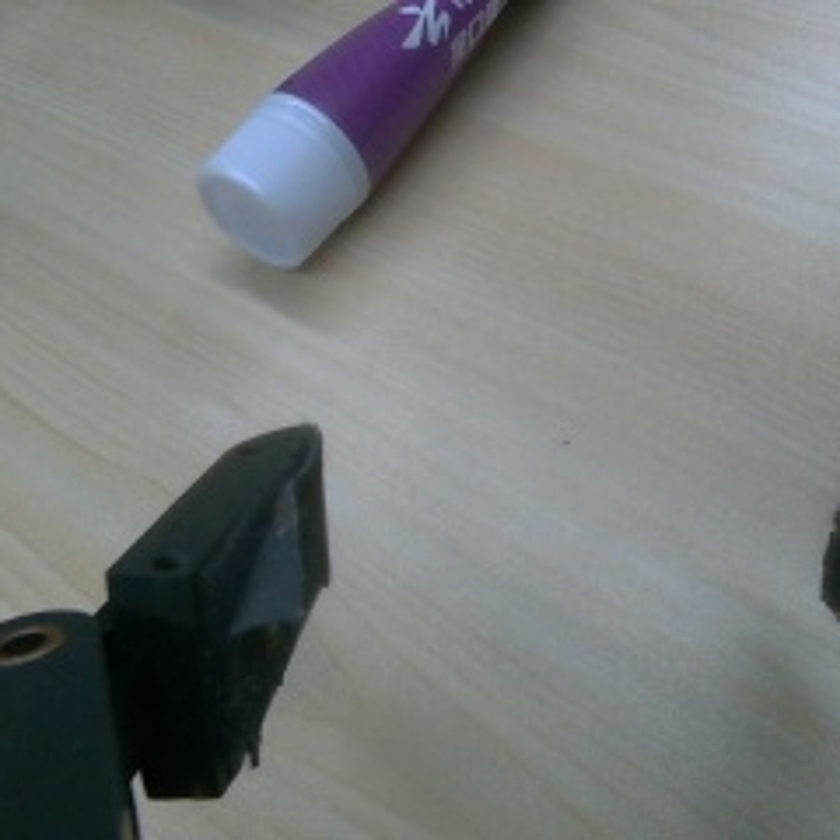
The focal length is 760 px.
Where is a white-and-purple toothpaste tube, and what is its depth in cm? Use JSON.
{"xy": [302, 162], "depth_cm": 15.3}
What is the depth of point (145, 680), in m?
0.06
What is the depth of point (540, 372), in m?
0.15
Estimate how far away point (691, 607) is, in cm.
12.7
